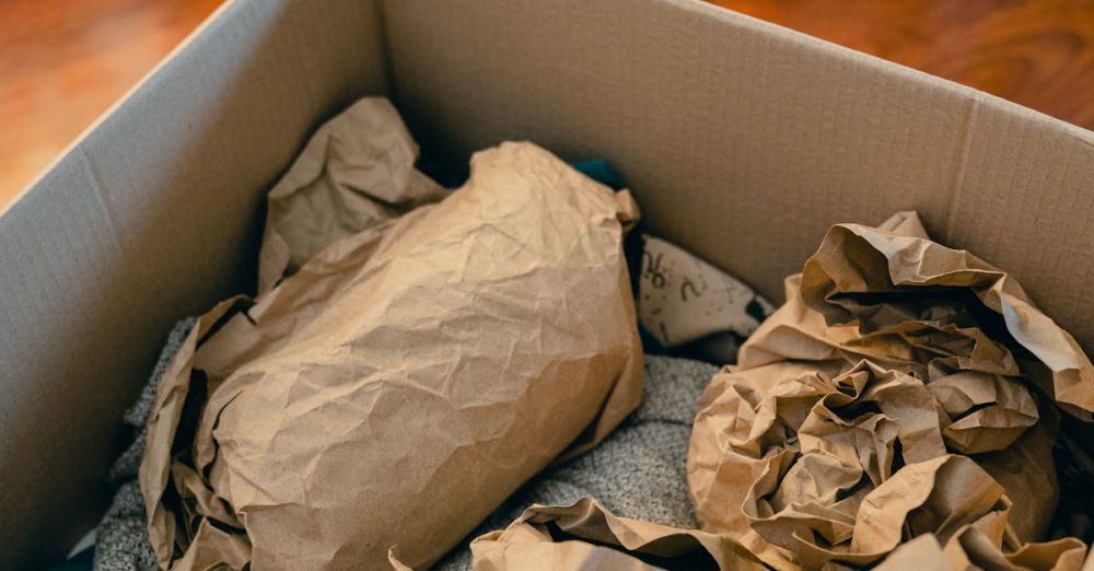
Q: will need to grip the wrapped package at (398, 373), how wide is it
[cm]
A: 20 cm
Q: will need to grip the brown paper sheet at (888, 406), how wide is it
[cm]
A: 20 cm
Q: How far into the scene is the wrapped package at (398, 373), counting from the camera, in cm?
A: 83 cm
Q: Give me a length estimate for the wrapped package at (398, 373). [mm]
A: 300 mm
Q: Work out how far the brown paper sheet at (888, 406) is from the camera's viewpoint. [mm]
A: 795 mm
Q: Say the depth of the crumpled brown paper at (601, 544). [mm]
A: 766 mm
